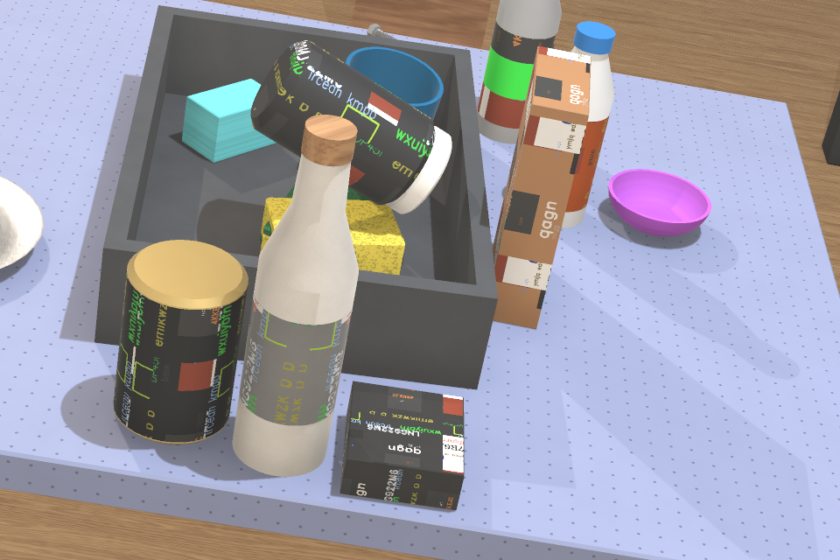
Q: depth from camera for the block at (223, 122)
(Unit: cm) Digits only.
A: 144
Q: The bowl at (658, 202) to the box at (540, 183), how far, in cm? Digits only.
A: 27
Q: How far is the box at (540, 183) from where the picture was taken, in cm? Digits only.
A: 127
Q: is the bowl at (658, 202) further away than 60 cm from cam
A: yep
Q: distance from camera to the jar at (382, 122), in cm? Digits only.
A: 129
